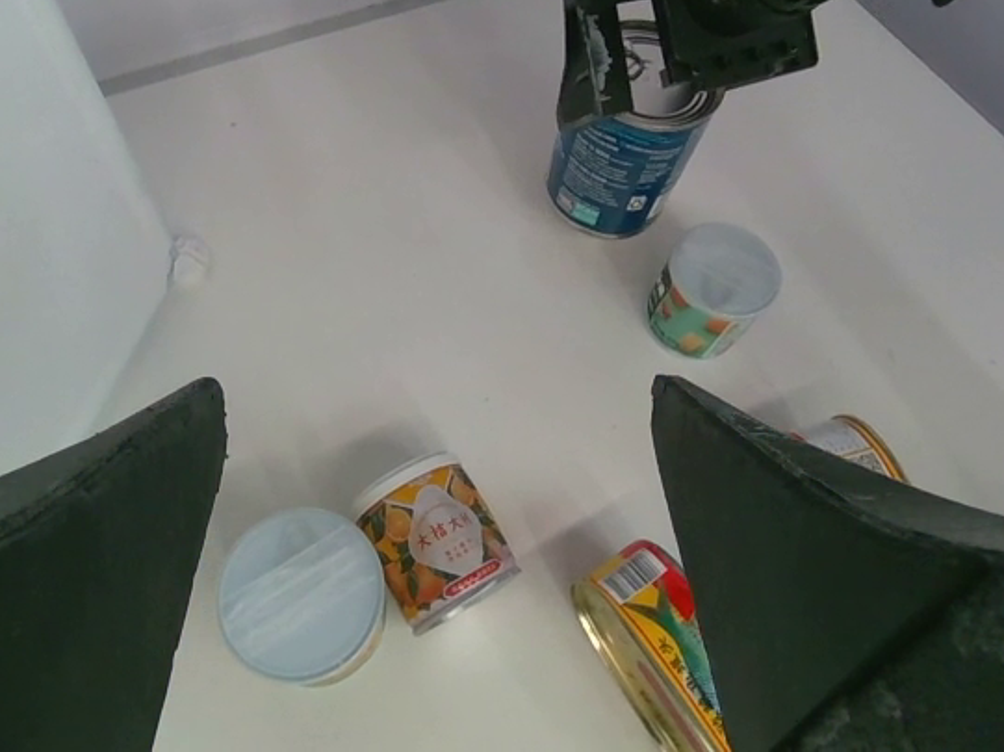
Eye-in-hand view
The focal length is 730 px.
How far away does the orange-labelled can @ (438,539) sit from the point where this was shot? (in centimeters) Roughly 35.8 cm.
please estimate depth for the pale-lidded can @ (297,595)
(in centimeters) Roughly 32.3 cm.
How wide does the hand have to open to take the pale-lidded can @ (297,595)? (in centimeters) Roughly 7.4 cm.
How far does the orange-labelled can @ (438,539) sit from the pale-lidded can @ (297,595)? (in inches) Roughly 2.9 in.
